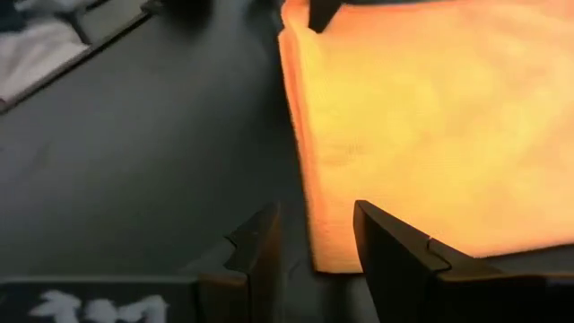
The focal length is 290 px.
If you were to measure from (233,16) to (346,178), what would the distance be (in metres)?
0.16

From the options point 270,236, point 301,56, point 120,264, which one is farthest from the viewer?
point 301,56

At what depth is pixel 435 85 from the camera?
178 millimetres

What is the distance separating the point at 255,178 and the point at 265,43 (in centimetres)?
11.2

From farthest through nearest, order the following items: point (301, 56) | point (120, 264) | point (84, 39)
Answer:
point (84, 39) → point (301, 56) → point (120, 264)

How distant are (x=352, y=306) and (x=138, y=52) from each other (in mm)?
202

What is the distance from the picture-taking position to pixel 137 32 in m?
0.21

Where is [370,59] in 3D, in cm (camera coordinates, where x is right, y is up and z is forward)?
(5.4, 6.8, 19.1)

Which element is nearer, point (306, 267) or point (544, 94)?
point (306, 267)

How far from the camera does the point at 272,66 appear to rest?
0.19m

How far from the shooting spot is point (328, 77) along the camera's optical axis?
182 mm

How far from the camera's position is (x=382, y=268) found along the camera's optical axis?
8.0 cm

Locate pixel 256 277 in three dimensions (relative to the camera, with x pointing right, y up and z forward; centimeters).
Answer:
(-0.7, -2.5, 6.4)

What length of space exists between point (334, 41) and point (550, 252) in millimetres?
167

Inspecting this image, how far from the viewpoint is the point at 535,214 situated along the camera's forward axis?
13.4 centimetres

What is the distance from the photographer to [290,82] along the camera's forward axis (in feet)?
0.60

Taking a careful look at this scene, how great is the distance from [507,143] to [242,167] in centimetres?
14.1

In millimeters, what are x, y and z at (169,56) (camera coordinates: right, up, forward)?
(-80, 72, 196)

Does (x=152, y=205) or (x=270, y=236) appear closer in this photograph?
(x=270, y=236)

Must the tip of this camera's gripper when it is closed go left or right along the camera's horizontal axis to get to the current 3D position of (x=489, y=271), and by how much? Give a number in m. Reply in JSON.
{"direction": "right", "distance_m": 0.029}

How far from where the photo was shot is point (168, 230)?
0.13 m

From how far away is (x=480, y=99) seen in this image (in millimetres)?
172

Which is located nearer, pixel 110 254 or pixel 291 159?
pixel 110 254

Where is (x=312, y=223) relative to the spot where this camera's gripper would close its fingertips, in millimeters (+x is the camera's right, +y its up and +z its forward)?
(0, -9, 23)

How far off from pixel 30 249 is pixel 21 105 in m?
0.10

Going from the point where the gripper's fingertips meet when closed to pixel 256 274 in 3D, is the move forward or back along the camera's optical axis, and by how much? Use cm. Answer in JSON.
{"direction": "back", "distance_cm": 4.6}

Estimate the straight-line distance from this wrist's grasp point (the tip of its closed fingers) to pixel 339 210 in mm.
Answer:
30
